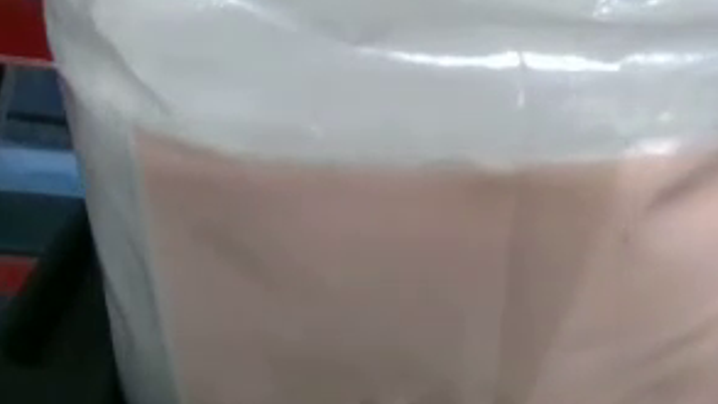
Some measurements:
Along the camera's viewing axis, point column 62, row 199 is 73.9cm out.
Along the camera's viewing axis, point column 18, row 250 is 72.0cm out.
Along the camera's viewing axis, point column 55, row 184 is 72.9cm out.
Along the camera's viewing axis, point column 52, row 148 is 71.4cm out.
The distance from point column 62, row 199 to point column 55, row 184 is 1.7cm.
